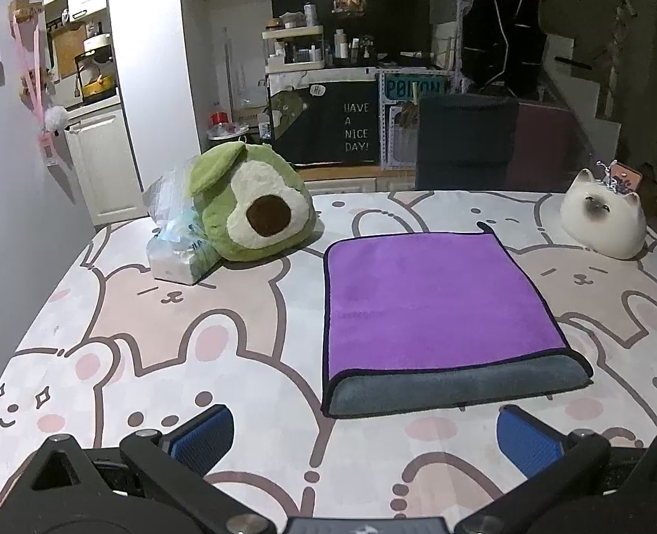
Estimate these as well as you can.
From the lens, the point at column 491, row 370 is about 0.4 metres away.
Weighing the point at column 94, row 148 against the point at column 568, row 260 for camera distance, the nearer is the point at column 568, row 260.
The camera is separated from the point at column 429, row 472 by 0.3 metres.
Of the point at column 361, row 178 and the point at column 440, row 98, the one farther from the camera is the point at column 361, row 178.
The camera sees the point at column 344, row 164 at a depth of 2.3 metres.
